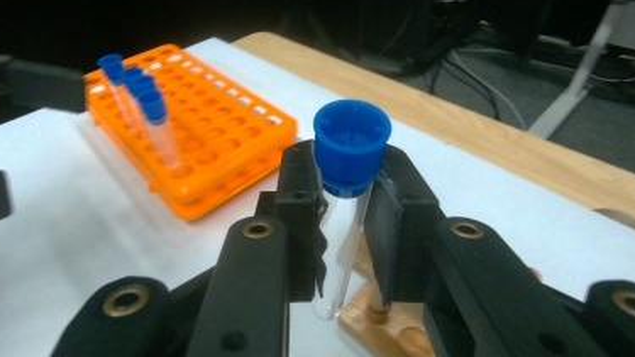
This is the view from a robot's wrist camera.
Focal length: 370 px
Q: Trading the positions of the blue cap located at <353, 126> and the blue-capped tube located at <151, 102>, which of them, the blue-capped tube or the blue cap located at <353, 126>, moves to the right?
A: the blue-capped tube
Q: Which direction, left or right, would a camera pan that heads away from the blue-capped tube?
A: right
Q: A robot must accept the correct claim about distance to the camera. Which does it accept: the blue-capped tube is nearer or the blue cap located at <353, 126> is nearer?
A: the blue cap is nearer
